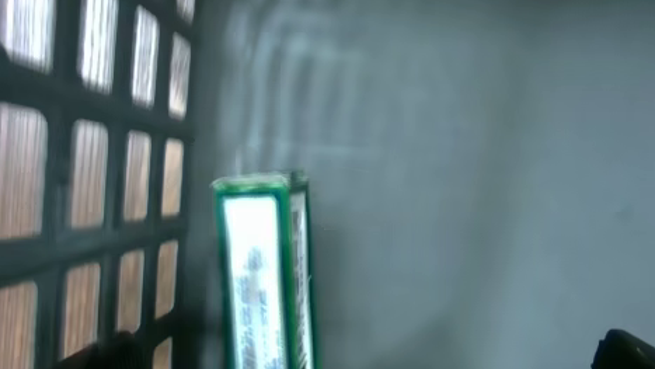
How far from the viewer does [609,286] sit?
0.629 ft

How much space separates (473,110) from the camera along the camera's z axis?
0.198 m

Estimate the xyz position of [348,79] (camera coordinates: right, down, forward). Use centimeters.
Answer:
(1.0, -4.6, 20.1)

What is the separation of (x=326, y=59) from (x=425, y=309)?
0.387 feet

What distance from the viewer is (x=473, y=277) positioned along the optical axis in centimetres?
19.5

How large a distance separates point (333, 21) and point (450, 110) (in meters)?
0.065

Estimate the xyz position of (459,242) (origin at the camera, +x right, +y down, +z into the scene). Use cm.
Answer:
(5.8, 2.5, 19.6)

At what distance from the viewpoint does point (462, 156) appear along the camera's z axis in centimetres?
19.8

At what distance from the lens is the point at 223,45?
0.669 ft

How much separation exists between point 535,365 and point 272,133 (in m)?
0.155

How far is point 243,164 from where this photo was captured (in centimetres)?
20.2

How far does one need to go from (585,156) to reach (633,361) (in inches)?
5.48

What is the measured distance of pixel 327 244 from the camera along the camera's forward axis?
0.200 meters

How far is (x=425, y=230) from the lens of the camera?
19.7 centimetres

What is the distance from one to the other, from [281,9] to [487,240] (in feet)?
0.446

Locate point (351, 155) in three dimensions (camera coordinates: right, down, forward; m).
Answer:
(0.011, -0.013, 0.200)

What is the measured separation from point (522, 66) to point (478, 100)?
25 millimetres

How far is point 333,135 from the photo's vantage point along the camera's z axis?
0.659ft
